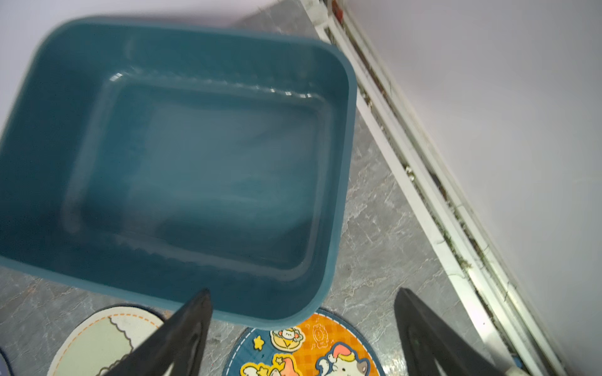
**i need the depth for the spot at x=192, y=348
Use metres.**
0.085

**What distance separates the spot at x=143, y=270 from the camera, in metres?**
0.226

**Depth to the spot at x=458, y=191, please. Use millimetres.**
240

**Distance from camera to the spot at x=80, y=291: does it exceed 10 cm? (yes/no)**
Yes

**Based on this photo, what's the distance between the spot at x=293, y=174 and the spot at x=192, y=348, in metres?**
0.191

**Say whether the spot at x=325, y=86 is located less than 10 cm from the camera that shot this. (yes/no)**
No

